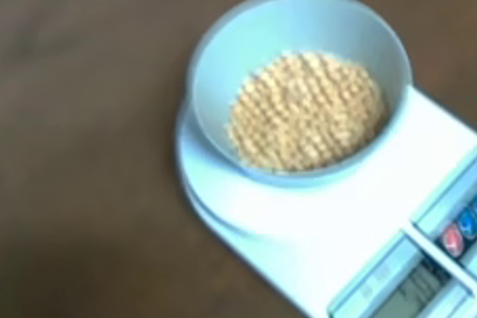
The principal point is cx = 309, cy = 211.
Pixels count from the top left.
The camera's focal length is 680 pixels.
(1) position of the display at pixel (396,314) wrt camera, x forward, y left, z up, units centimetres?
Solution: (38.6, -5.0, -6.0)
